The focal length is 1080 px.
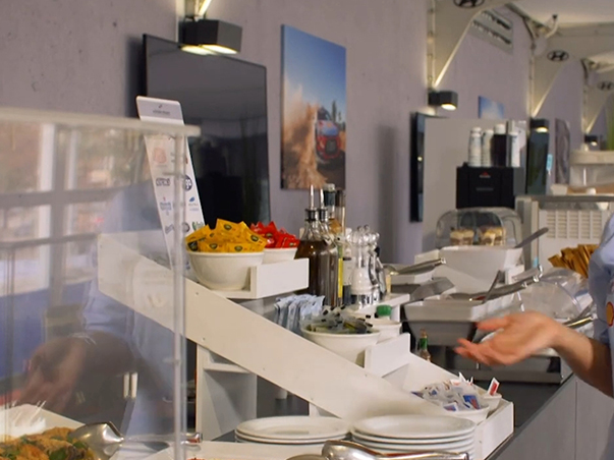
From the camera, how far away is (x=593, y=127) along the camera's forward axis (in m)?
15.8

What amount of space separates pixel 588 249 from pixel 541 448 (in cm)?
217

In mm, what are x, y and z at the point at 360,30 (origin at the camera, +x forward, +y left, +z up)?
(6676, -336, 1241)

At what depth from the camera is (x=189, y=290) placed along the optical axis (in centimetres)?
260

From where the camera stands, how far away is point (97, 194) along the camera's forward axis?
1.13m

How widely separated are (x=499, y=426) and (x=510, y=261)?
2314mm

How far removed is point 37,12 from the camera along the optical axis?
358 centimetres

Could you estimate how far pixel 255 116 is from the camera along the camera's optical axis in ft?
16.8

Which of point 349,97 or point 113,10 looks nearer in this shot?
point 113,10

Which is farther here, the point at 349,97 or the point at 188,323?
the point at 349,97

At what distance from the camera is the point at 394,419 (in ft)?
7.54

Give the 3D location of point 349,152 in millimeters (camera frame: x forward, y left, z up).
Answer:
(6533, -261, 473)

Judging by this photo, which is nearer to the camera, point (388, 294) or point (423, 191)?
point (388, 294)

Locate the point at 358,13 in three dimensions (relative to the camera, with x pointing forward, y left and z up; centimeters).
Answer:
(664, -32, 133)

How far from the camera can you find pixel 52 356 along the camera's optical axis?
1111mm

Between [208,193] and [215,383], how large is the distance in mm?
2001

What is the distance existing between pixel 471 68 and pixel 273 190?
435cm

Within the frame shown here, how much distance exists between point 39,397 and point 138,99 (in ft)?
9.20

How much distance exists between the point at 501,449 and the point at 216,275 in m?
0.84

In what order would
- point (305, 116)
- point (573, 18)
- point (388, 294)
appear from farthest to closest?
point (573, 18) > point (305, 116) > point (388, 294)

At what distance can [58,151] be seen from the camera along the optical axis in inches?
42.7

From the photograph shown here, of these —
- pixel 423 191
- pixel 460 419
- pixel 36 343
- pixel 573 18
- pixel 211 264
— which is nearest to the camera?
pixel 36 343

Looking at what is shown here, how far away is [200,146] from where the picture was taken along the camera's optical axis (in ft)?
15.0
